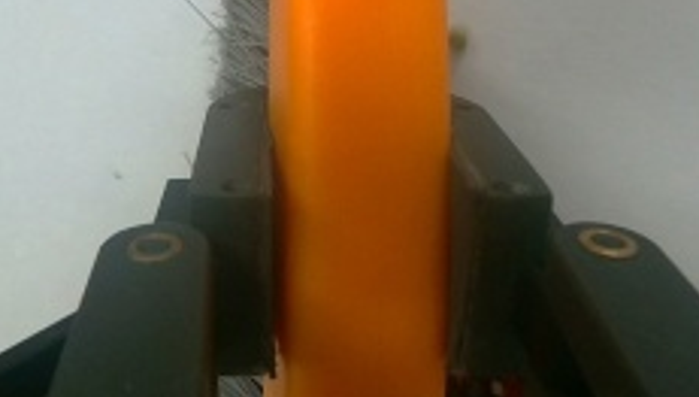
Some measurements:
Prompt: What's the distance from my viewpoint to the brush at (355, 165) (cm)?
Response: roughly 8 centimeters

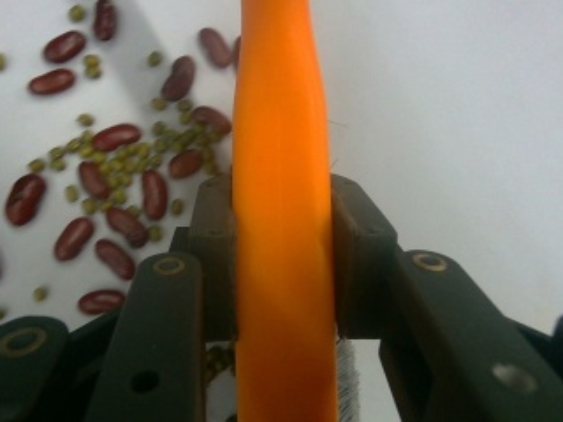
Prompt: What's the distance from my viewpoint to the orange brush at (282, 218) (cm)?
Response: roughly 7 centimeters

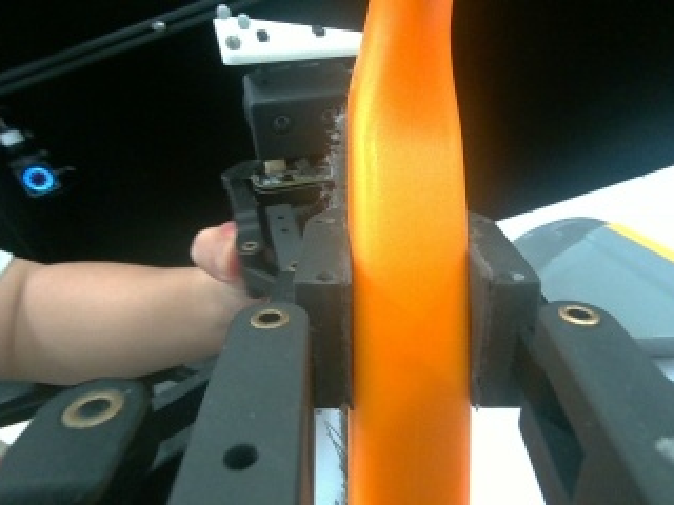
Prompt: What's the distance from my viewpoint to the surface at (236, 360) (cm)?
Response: roughly 6 centimeters

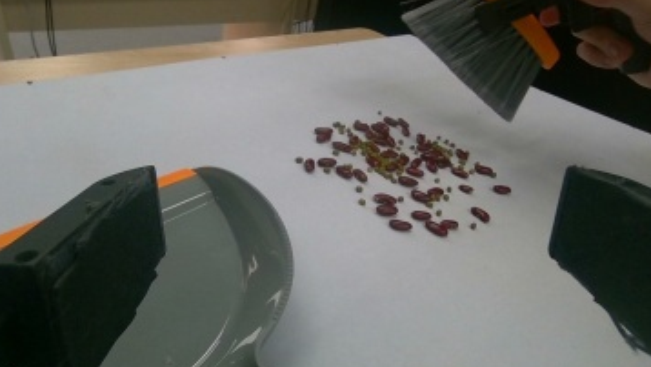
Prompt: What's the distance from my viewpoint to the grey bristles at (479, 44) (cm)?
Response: roughly 35 centimeters

